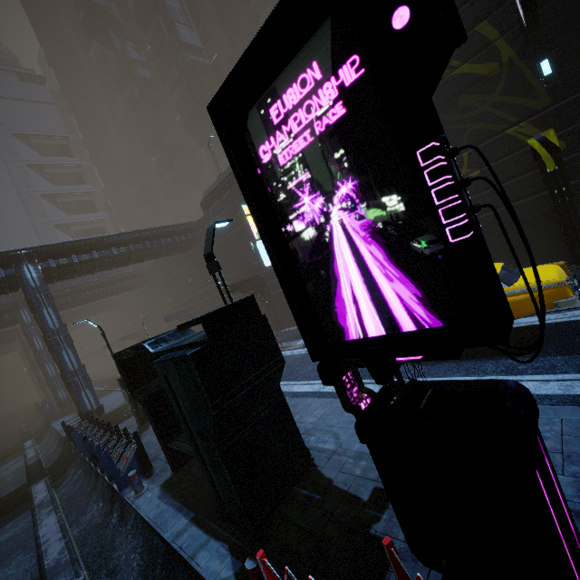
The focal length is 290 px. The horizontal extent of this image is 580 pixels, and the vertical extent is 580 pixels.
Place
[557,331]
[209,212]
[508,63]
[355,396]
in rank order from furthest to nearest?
[209,212]
[508,63]
[557,331]
[355,396]

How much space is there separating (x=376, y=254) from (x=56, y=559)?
1064cm

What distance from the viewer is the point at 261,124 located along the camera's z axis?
3.00m

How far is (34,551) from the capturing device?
30.4 ft

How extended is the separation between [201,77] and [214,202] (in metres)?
24.3

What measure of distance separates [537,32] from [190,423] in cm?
1646

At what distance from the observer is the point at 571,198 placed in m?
10.8

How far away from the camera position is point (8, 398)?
224ft

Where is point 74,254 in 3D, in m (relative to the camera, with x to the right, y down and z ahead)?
(-15.66, -2.60, 21.09)

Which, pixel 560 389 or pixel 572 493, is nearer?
pixel 572 493

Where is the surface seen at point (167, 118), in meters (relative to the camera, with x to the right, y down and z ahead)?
(-20.26, -28.33, 47.84)

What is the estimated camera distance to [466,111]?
1234 centimetres

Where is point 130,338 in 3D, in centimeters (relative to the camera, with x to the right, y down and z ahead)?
(-2361, 716, 4281)

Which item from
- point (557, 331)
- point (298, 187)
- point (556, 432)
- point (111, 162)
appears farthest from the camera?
point (111, 162)

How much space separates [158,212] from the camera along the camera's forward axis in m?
55.6

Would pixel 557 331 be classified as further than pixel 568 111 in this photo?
No

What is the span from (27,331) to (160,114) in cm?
3764

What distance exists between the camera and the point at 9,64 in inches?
2288

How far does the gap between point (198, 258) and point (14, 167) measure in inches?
1985

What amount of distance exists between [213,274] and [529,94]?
13668 mm

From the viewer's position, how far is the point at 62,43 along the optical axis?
206 ft

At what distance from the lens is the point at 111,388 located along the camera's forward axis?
3119cm

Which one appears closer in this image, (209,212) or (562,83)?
(562,83)
